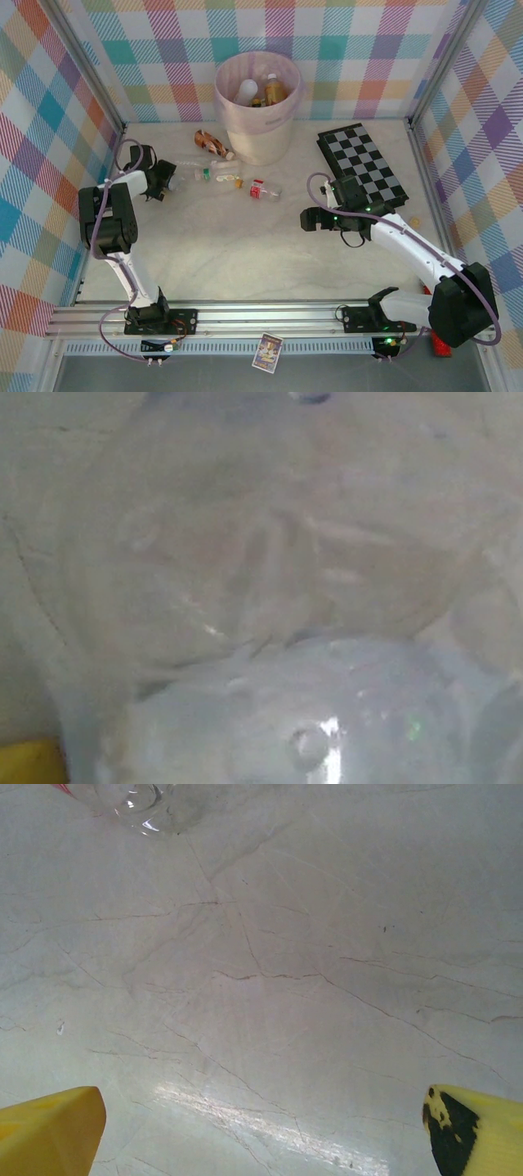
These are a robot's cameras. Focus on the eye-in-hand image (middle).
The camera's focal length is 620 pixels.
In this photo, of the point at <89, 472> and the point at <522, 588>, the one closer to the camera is the point at <89, 472>.
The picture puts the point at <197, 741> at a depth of 8.7 cm.
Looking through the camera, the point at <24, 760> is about 8.6 cm away.
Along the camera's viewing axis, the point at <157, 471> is 9.2 cm out.
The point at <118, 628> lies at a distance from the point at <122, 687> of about 0.9 cm.
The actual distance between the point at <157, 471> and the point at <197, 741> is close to 3.9 cm.
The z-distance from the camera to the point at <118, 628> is 9.3 cm.
